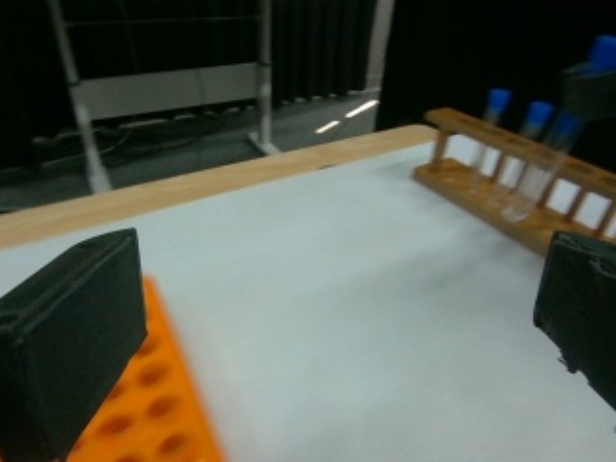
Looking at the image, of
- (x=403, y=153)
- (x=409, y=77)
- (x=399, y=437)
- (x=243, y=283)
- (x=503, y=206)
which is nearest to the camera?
(x=399, y=437)

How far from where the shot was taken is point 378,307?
0.335 m

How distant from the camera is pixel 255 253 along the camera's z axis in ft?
1.251

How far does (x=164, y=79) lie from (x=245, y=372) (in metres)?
1.617

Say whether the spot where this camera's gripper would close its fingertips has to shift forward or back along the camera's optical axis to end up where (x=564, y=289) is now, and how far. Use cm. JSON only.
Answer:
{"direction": "back", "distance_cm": 3.1}

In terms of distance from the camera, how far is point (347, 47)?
254.1 cm

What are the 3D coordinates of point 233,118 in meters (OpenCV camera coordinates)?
(-0.410, -0.621, 2.298)

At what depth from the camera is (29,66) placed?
5.675 ft

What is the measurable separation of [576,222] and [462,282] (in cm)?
16.3

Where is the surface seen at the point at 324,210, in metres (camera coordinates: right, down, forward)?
(0.017, -0.022, 0.447)

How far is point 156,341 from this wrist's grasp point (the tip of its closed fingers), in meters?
0.163

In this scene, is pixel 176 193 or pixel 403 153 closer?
pixel 176 193

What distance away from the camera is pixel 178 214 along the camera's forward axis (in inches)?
16.65

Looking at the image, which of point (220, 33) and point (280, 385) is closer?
point (280, 385)

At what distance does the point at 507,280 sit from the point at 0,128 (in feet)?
5.533

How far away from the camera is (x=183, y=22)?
1869mm

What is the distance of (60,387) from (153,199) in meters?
0.447

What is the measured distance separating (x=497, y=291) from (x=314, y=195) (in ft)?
0.694

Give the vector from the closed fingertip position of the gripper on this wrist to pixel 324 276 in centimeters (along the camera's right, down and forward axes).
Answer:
(0.6, 3.1, 24.8)

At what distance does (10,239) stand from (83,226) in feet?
0.217

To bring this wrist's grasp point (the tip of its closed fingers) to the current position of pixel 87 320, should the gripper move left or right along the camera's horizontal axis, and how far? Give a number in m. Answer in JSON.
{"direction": "left", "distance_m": 0.044}

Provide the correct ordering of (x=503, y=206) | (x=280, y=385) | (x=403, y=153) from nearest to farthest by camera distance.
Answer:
(x=280, y=385) < (x=503, y=206) < (x=403, y=153)

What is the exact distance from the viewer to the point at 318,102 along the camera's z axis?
8.576 ft

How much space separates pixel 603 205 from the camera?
1.602 ft

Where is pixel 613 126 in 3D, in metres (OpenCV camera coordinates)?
(0.655, -0.225, 0.903)

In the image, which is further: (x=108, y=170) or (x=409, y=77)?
(x=108, y=170)

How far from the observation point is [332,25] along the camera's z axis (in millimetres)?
2399
